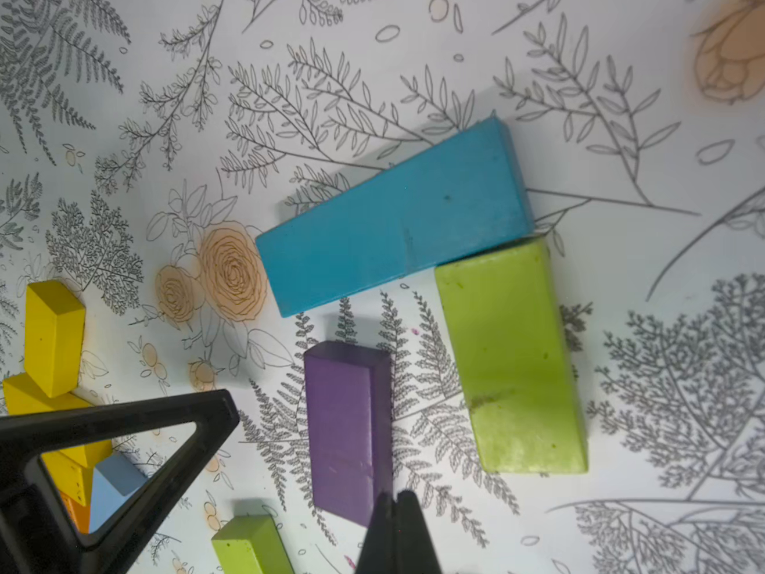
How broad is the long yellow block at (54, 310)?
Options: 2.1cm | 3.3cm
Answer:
3.3cm
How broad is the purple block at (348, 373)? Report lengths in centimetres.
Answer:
3.1cm
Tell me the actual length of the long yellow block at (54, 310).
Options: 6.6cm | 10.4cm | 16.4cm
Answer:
6.6cm
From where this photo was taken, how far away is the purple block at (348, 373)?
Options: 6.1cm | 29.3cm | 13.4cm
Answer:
13.4cm
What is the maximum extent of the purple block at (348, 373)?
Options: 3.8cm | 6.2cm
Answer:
6.2cm
